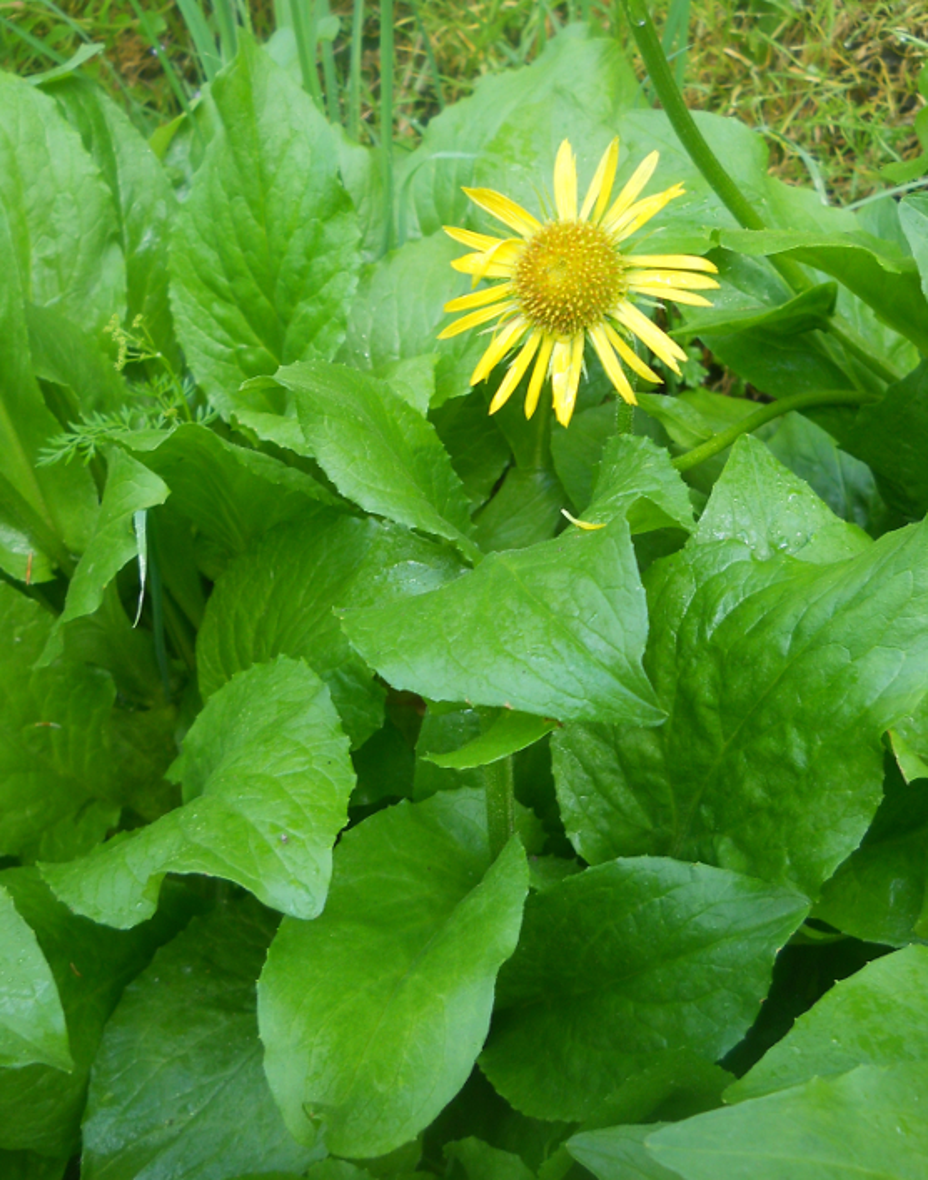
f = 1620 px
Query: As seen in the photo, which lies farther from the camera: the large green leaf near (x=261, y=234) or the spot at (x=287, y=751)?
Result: large green leaf near (x=261, y=234)
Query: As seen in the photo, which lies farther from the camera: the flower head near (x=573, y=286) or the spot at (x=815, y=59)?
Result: spot at (x=815, y=59)
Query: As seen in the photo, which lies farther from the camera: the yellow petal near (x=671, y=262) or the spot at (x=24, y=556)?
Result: spot at (x=24, y=556)
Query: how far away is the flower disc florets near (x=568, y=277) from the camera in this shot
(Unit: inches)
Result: 12.4
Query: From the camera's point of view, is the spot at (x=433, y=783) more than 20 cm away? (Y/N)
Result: Y
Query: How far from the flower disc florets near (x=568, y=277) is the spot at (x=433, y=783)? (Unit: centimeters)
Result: 10.3
